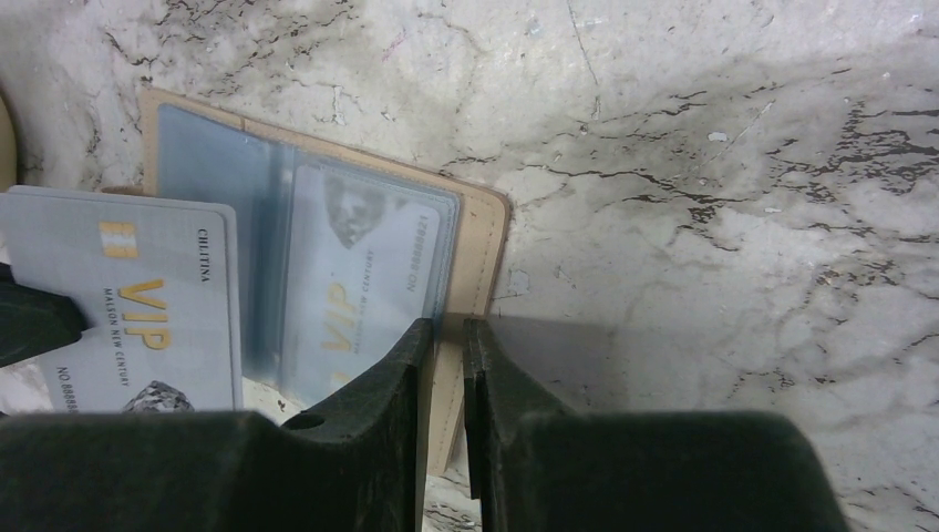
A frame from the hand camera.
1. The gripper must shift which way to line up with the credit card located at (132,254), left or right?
From what I can see, left.
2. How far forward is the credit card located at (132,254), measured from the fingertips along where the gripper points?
1 centimetre or so.
